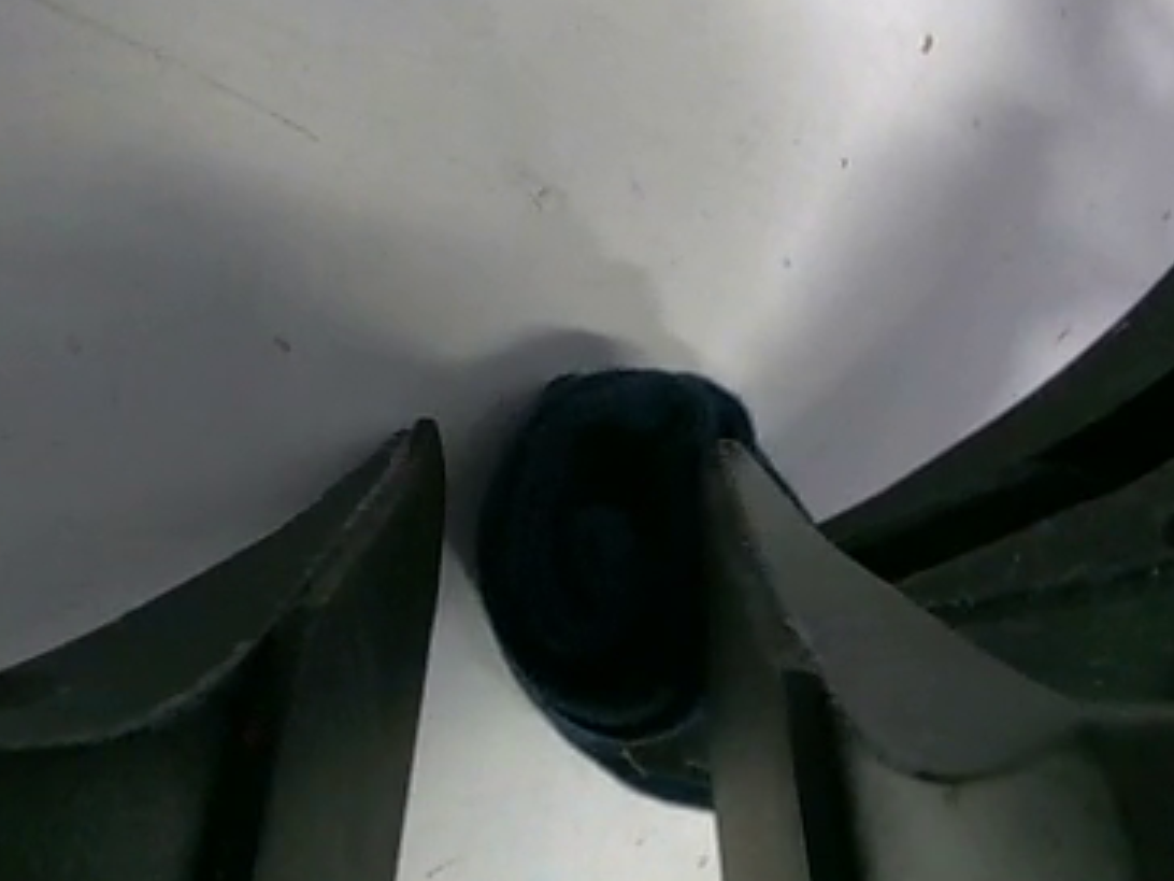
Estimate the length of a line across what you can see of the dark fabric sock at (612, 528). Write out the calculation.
Real size ≈ 5.1 cm
Opposite edges: (580, 745), (636, 372)
Size in the image = √((636 − 580)² + (745 − 372)²) = 377 px
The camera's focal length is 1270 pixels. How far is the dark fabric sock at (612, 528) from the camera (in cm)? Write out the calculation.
Depth = focal length × real size / size in the image = 1270 × 5.1 / 377 = 17.2 cm
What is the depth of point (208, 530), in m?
0.135
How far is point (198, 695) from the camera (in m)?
0.073
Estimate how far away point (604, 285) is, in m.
0.163
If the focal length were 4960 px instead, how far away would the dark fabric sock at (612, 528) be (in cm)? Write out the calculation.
Depth = focal length × real size / size in the image = 4960 × 5.1 / 377 = 67.1 cm
